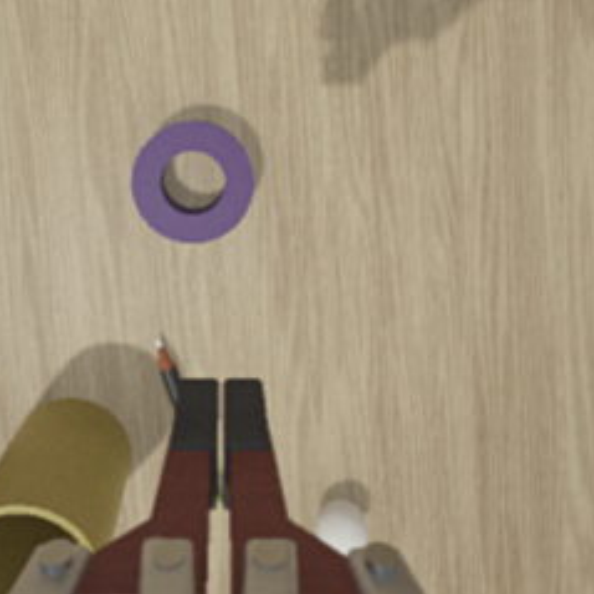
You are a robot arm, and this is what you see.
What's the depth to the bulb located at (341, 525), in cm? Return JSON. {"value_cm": 34.6}
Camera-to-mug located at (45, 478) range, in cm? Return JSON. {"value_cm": 26.7}
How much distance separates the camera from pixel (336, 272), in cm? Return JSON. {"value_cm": 32.2}
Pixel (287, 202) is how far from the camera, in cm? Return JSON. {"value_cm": 30.6}
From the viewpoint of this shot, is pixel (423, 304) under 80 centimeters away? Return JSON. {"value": true}
